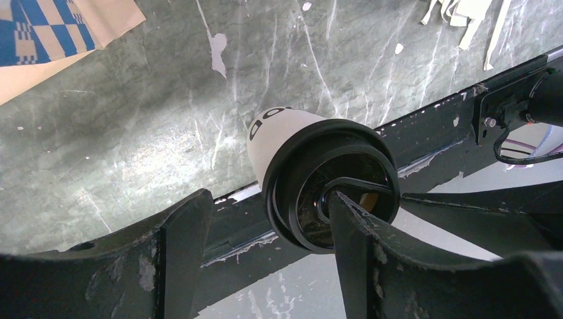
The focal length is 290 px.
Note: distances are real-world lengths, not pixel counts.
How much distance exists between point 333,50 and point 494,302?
0.823ft

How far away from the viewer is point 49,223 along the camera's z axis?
9.14 inches

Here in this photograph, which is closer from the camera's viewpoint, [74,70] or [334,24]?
[74,70]

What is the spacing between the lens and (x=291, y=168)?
156 mm

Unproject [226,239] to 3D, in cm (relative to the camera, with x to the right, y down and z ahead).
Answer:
(-5.6, 8.0, 29.4)

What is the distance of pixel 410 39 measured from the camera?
28.2 cm

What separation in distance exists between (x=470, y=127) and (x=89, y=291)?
0.415 m

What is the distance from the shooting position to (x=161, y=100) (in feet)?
0.741

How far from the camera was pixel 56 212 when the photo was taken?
231 mm

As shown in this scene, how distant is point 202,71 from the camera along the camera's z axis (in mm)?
228

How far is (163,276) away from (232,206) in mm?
194

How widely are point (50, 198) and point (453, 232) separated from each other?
28.7 centimetres

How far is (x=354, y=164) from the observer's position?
0.538 ft

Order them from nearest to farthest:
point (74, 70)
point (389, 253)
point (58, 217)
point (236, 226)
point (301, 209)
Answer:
1. point (389, 253)
2. point (301, 209)
3. point (74, 70)
4. point (58, 217)
5. point (236, 226)

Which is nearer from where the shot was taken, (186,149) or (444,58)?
(186,149)

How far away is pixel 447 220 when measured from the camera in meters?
0.150

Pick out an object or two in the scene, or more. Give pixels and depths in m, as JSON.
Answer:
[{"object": "takeout coffee", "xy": [312, 173], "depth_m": 0.152}]

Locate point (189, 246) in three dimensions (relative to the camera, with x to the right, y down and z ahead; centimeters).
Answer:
(-3.7, 3.4, 11.5)
